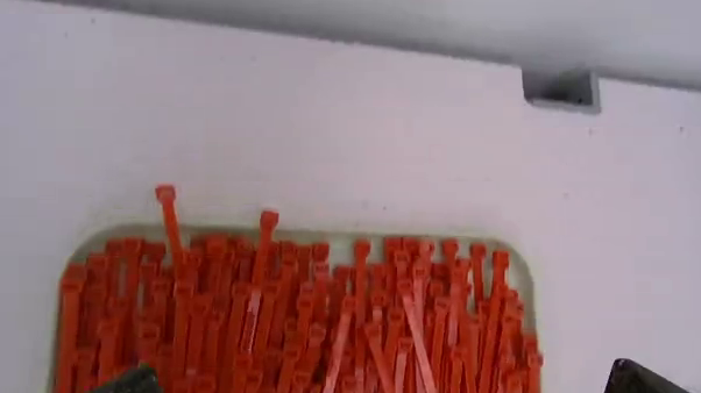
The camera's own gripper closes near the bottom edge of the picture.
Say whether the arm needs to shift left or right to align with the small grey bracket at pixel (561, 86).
right
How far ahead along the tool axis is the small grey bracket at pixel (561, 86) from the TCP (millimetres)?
317 millimetres
